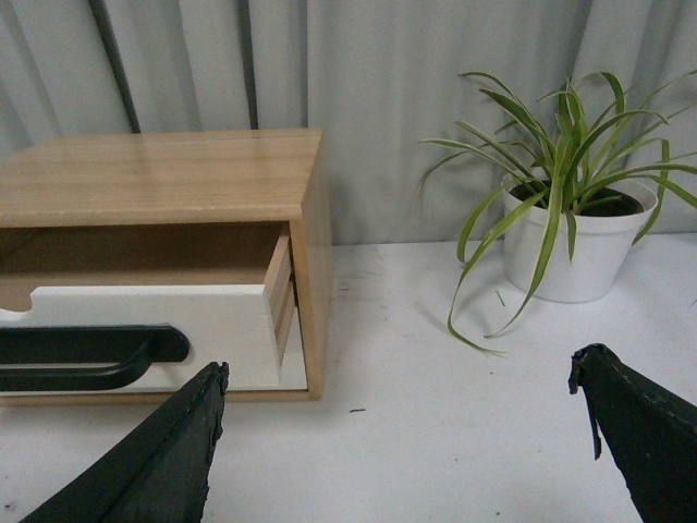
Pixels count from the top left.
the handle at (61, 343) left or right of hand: left
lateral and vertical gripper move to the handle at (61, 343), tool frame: left 182 mm, down 101 mm
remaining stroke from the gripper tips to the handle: 125 mm
